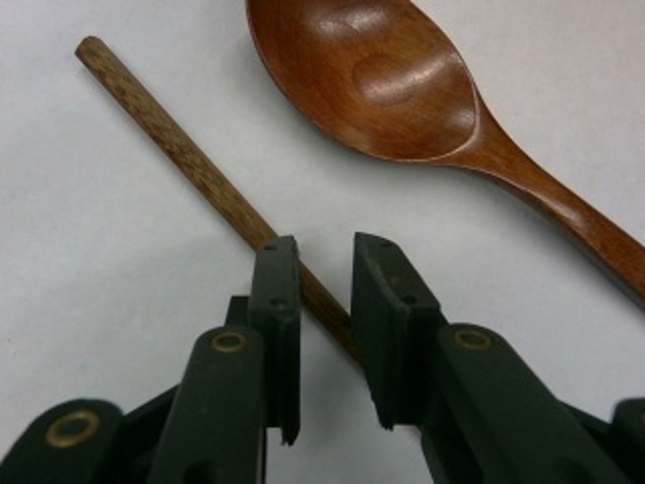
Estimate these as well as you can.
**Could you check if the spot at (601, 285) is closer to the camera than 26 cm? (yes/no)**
yes

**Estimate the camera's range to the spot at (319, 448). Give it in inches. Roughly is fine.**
4 in

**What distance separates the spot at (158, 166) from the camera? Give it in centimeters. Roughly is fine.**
11 cm

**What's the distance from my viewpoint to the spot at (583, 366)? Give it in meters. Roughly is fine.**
0.12 m

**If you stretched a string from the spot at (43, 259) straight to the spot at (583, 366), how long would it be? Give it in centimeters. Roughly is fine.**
14 cm

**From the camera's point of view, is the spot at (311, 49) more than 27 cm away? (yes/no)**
no

